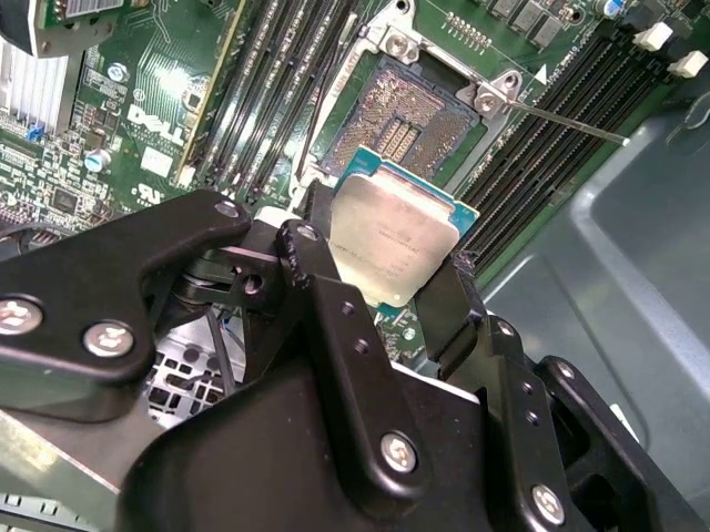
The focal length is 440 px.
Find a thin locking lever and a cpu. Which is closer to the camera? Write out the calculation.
Thin locking lever: at (566, 123), depth ≈ 19.0 cm
Cpu: at (394, 233), depth ≈ 14.4 cm
Compare the depths: 14.4 < 19.0
Answer: cpu
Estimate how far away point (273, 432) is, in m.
0.062
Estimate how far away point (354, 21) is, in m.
0.175
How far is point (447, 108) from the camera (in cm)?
19.2
